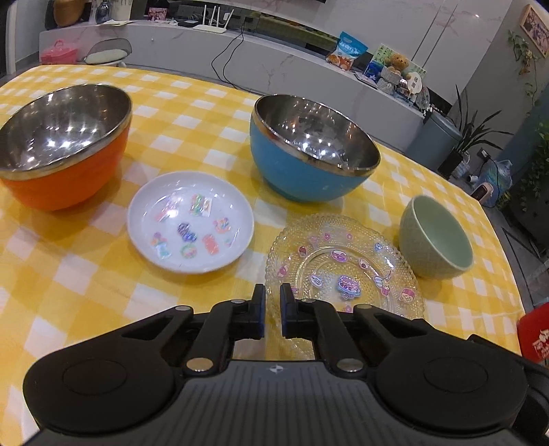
distance camera to pixel (394, 44) - 124.1 centimetres.
distance camera to pixel (207, 427) - 3.8 centimetres.
distance camera to pixel (189, 63) - 129.3 centimetres.
distance camera to pixel (73, 168) - 11.9 centimetres.
